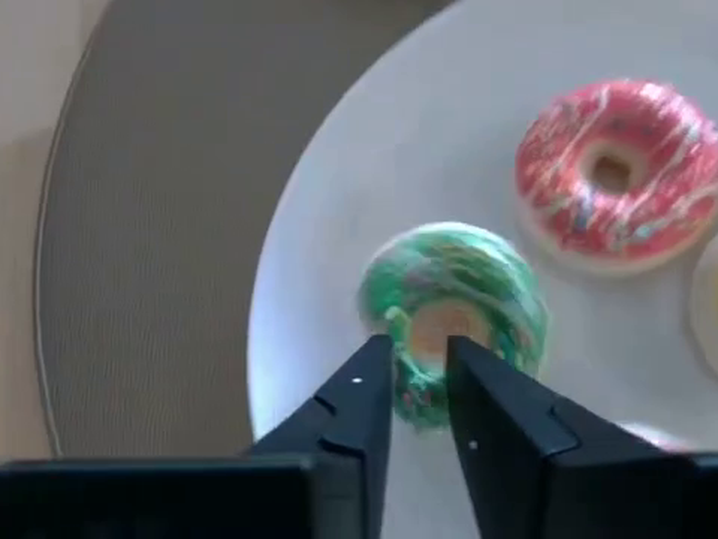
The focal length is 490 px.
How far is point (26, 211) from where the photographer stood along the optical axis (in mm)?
205

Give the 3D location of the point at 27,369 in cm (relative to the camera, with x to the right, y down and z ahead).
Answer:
(-12.2, 3.7, 18.2)

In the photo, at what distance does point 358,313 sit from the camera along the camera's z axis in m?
0.132

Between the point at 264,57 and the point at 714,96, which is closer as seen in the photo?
the point at 714,96

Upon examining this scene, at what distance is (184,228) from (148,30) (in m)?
0.098

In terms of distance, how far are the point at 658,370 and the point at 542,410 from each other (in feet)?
0.212

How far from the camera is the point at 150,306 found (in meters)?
0.172

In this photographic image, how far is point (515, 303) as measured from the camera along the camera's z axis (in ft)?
0.355

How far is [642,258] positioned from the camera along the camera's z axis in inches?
4.32

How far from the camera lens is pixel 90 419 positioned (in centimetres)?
16.8

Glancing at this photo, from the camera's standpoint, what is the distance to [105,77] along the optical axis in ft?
0.692

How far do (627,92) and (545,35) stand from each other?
33mm

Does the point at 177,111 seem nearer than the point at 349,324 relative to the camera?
No

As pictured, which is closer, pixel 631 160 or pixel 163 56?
pixel 631 160

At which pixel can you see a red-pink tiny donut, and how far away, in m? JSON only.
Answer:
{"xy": [617, 150], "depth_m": 0.114}

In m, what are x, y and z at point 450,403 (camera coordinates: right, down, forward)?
(0.019, 0.027, 0.098)

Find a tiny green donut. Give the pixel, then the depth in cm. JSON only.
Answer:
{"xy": [453, 306], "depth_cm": 11.3}

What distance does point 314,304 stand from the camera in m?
0.136
